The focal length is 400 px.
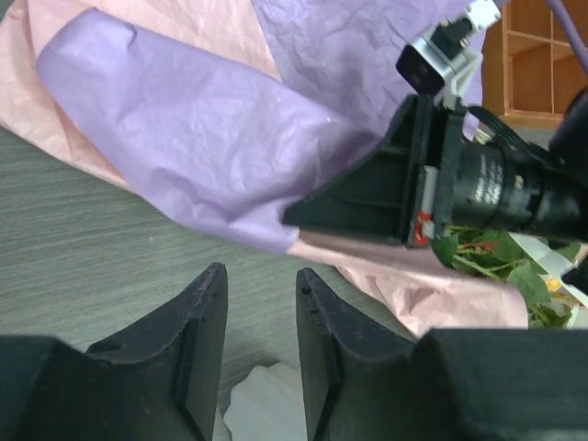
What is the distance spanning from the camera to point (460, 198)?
256 mm

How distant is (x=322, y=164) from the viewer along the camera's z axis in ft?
0.967

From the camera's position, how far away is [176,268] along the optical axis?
1.000 feet

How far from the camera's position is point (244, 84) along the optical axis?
0.272 metres

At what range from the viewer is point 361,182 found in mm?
270

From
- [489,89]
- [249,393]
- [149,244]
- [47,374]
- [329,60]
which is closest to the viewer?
[47,374]

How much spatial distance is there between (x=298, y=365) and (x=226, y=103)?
0.238 meters

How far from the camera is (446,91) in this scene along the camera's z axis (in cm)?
28.6

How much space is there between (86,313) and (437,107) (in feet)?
0.908

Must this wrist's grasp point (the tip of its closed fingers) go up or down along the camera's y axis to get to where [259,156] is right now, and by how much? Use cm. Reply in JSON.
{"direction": "up", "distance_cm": 6.4}

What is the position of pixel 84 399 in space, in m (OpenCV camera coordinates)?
(-0.022, 0.019, 0.040)

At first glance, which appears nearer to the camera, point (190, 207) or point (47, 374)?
point (47, 374)

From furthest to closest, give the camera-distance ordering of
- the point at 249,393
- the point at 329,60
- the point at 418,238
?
the point at 329,60, the point at 249,393, the point at 418,238

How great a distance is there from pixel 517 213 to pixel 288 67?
21.2cm

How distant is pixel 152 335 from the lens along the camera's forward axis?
7.7 cm

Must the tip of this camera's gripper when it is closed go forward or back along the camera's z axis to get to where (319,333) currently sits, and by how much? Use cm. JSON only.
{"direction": "back", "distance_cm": 6.6}

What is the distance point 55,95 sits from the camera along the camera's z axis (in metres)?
0.237

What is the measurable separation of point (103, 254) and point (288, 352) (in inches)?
7.16

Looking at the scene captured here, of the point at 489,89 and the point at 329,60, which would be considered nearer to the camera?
the point at 329,60

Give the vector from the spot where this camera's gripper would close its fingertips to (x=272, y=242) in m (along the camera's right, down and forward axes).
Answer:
(-0.002, -0.004, 0.127)

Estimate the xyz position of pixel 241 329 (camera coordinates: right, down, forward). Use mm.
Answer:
(-45, 92, 333)

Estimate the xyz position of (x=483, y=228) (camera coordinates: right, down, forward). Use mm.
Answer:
(125, 5, 271)

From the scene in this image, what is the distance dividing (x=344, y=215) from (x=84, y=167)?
0.587 feet

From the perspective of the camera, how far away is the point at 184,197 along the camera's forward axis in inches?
10.56

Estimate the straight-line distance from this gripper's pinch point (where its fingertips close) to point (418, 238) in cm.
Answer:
13.2

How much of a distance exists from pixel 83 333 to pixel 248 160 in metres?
0.171
